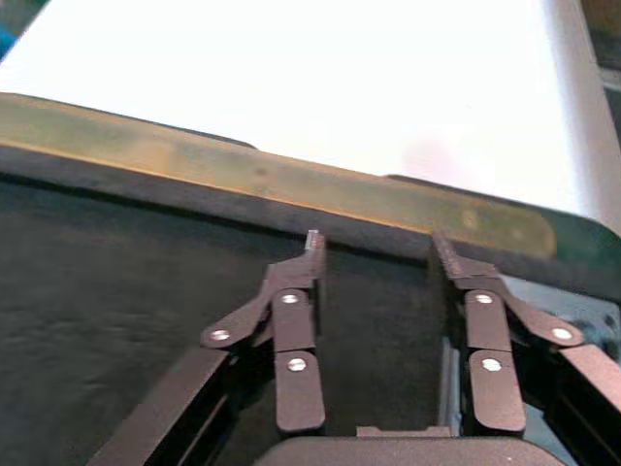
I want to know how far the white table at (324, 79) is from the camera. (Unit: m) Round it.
0.39

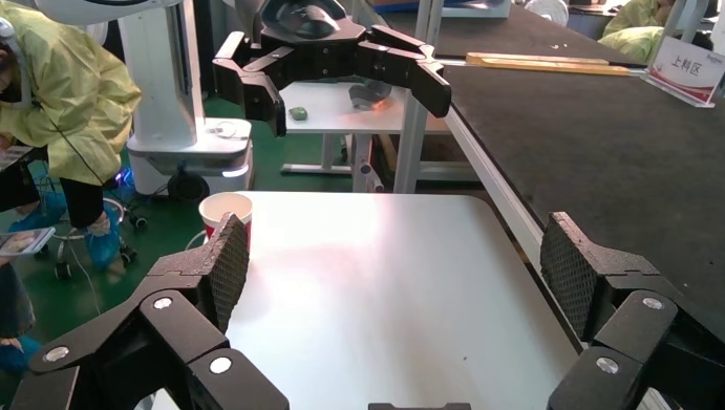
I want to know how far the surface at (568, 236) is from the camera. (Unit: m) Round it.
0.13

